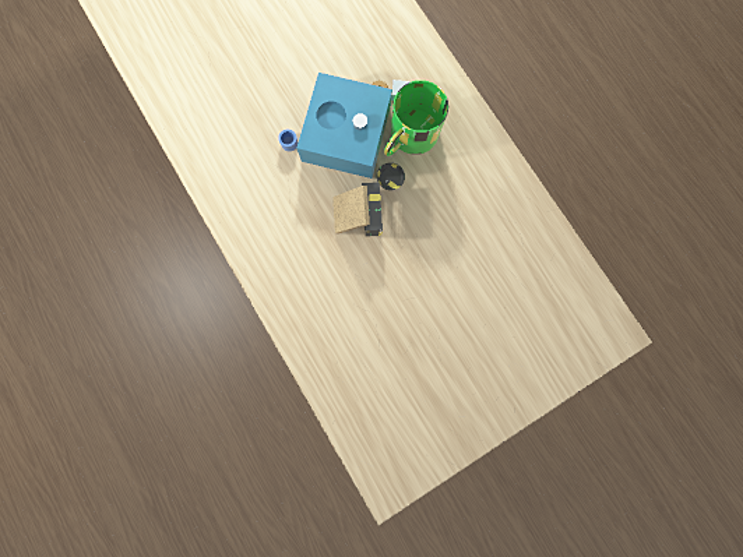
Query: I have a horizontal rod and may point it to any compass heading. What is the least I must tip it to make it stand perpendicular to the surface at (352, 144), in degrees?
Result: 90°
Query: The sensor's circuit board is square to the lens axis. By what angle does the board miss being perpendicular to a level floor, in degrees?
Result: 84°
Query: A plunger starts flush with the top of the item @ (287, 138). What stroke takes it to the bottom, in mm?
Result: 26 millimetres
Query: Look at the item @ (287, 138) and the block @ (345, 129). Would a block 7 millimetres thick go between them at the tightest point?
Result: yes
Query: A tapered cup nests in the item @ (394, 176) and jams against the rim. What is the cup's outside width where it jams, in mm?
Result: 51 millimetres
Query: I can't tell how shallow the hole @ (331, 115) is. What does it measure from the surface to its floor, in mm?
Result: 12 millimetres
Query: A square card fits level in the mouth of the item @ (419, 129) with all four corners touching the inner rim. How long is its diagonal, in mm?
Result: 92 millimetres
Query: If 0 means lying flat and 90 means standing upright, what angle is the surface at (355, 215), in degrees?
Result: 49°
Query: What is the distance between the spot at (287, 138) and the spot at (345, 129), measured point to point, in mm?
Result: 138 millimetres
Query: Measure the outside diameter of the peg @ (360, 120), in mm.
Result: 26 millimetres
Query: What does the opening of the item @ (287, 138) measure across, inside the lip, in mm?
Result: 26 millimetres
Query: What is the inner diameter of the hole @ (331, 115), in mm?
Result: 55 millimetres
